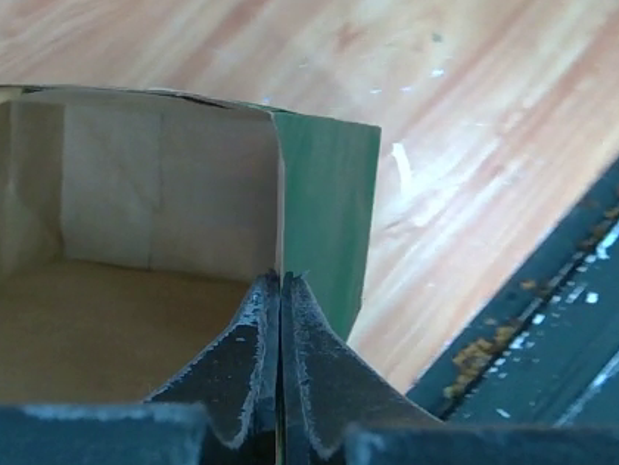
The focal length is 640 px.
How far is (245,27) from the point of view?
44.3 centimetres

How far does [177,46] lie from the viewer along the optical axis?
0.438m

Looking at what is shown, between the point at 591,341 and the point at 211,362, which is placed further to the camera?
the point at 591,341

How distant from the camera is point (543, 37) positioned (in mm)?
465

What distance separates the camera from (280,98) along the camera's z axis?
446 millimetres

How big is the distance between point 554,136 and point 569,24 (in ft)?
0.274

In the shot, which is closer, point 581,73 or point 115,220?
point 115,220

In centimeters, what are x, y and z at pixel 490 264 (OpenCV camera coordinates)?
(12.9, 2.3, 46.3)

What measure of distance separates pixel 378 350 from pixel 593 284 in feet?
0.542

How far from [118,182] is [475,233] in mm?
252

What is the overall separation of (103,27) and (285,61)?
0.128 meters

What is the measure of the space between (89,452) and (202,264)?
1.330 ft

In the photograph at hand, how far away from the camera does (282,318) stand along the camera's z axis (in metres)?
0.114

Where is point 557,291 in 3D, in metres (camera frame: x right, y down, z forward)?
(0.180, 0.043, 0.470)

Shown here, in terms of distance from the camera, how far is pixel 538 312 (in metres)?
0.470

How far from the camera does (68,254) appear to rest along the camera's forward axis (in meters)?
0.429

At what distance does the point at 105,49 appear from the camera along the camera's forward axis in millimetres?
433

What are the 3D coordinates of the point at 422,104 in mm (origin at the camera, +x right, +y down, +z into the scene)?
(80, -92, 456)

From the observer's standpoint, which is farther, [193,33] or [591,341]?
[591,341]

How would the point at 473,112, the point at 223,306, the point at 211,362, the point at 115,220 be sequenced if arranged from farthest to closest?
1. the point at 473,112
2. the point at 115,220
3. the point at 223,306
4. the point at 211,362

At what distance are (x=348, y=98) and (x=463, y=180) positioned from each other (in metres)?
0.101

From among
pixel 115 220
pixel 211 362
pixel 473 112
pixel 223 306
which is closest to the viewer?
pixel 211 362

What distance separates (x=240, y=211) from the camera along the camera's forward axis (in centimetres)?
43.0
